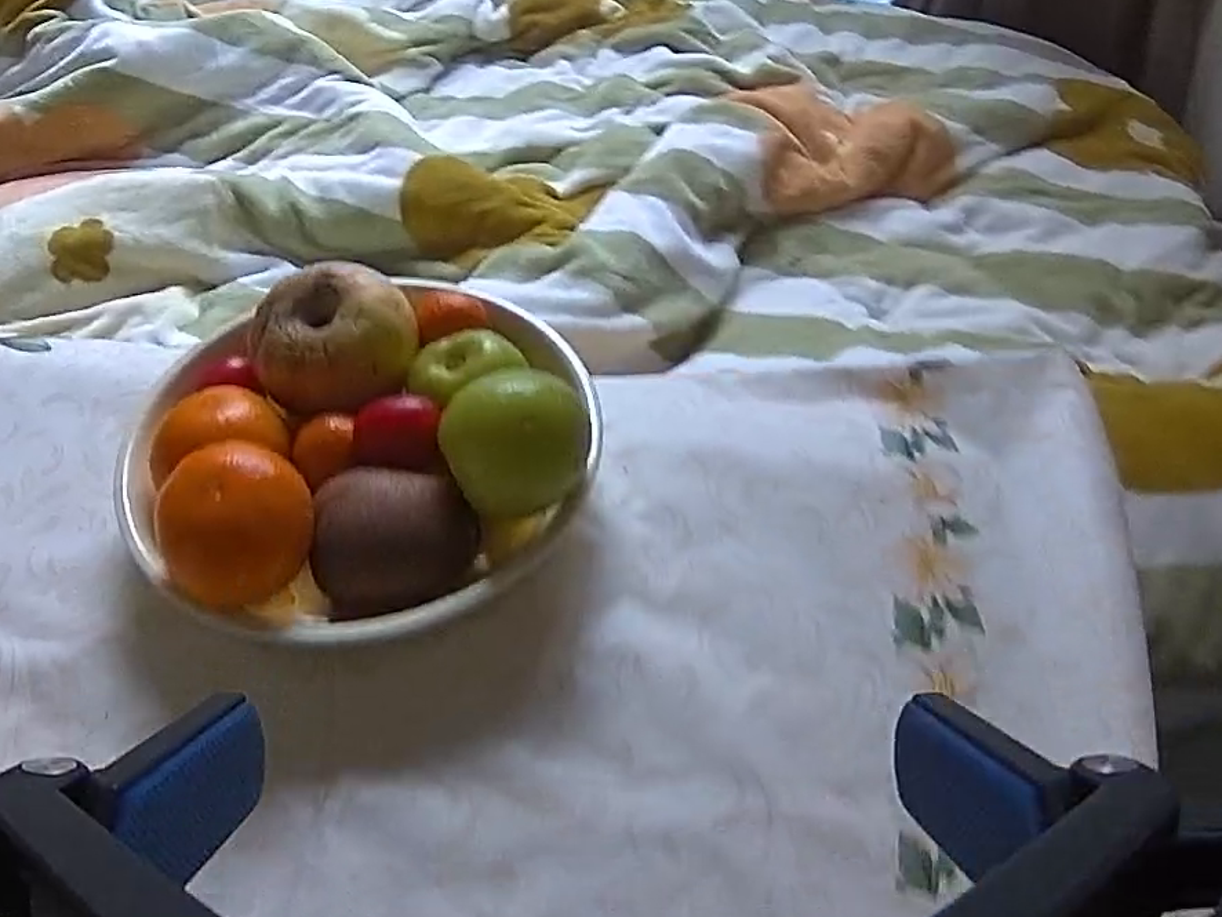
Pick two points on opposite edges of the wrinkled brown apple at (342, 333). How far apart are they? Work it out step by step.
True span ≈ 7.0 cm
Endpoints: (256, 373), (411, 303)
Span in pixels = √((411 - 256)² + (373 - 303)²) = 170 px
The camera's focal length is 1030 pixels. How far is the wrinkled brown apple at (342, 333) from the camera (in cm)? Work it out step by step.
Depth = focal length × true span / span in pixels = 1030 × 7.0 / 170 = 42.4 cm
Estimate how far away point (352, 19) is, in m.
1.089
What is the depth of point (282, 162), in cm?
93.2
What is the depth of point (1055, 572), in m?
0.383
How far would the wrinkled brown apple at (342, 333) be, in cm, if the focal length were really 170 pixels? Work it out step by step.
Depth = focal length × true span / span in pixels = 170 × 7.0 / 170 = 7.0 cm
